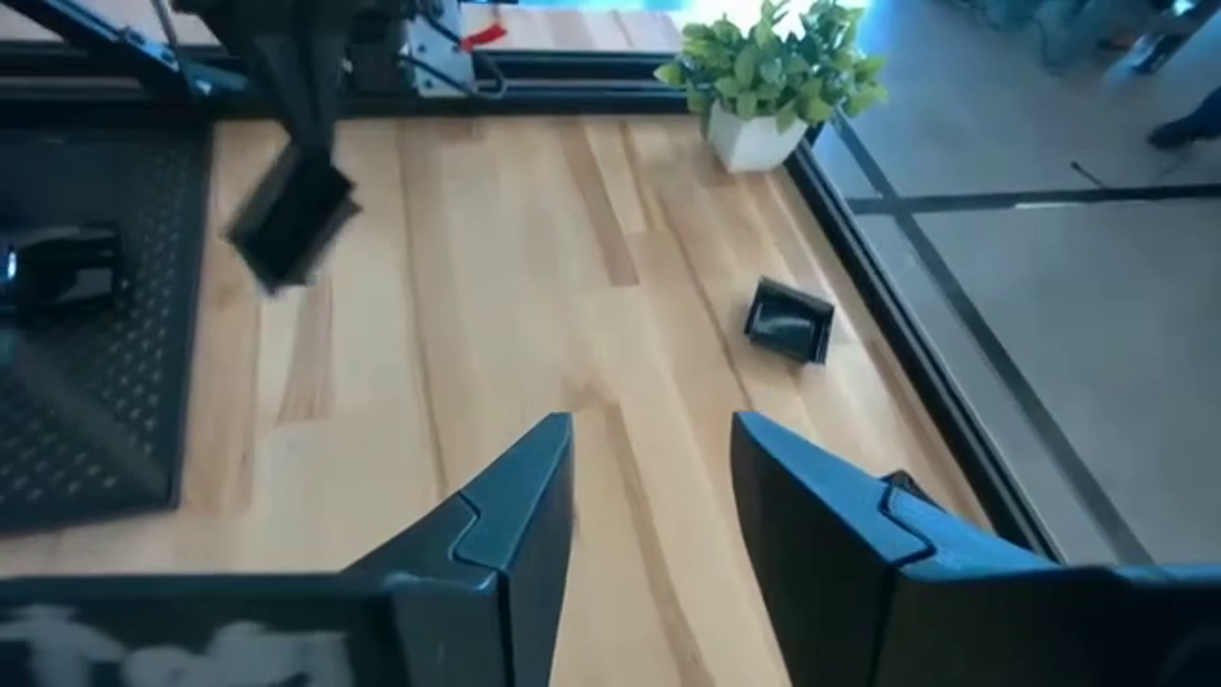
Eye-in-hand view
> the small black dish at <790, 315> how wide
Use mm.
around 61 millimeters
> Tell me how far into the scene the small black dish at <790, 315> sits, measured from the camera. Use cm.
around 47.3 centimeters
